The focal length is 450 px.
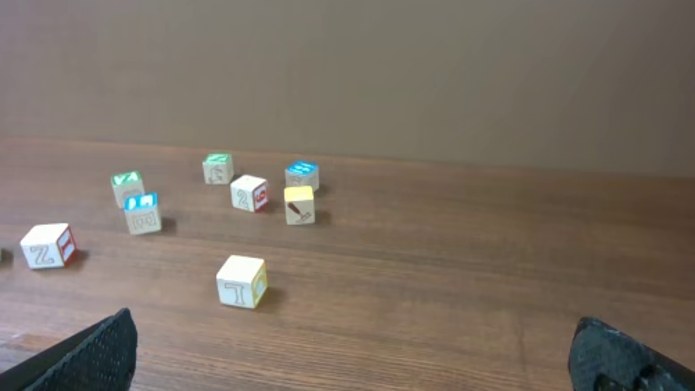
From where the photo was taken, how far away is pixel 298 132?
644 mm

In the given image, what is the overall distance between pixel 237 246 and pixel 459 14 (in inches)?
14.64

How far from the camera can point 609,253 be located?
1.421 feet

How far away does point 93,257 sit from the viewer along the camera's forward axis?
0.438m

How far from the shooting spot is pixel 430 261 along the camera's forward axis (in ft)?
1.399

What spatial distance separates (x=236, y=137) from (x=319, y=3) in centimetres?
23.2

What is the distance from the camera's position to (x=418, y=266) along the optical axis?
418 mm

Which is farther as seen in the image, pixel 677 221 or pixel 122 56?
pixel 122 56

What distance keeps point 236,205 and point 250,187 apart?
0.111 ft

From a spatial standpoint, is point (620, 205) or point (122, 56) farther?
point (122, 56)

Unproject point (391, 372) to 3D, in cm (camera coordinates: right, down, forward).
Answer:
(3.1, 12.2, 31.6)

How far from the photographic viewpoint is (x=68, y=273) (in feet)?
1.368

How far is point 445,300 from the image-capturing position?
379mm

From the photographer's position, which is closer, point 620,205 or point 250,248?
point 250,248

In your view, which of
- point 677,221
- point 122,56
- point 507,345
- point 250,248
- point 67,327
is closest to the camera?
point 507,345

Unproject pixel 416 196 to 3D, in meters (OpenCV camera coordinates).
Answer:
(0.083, 0.000, 0.538)

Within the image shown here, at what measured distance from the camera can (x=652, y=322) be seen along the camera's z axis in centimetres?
35.1

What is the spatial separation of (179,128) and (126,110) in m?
0.085

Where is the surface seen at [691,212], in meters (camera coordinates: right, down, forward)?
(0.386, 0.019, 0.496)

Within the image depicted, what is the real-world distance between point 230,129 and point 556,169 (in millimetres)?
462

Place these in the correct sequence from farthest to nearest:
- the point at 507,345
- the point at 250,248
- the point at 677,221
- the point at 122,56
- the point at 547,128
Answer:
the point at 122,56
the point at 547,128
the point at 677,221
the point at 250,248
the point at 507,345

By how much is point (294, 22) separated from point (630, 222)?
0.459 metres

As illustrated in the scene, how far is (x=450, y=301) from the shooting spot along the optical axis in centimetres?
37.7
